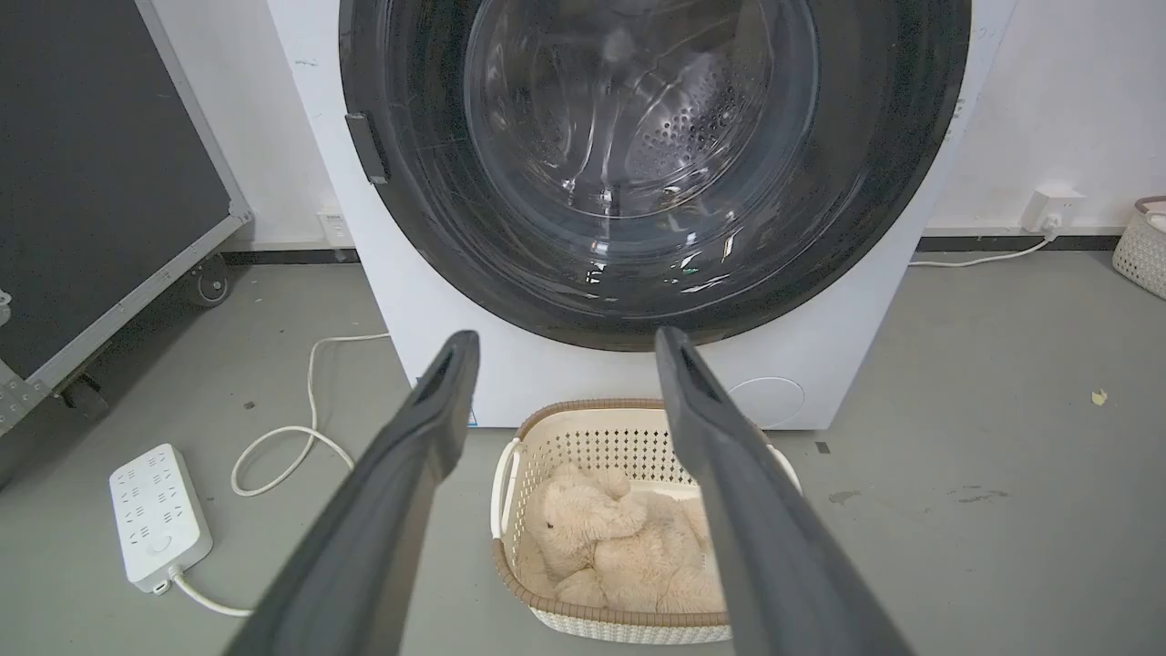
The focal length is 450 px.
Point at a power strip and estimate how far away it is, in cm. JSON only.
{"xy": [164, 534], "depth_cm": 57.8}
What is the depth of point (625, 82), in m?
0.419
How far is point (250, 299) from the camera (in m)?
1.061
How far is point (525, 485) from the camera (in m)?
0.527
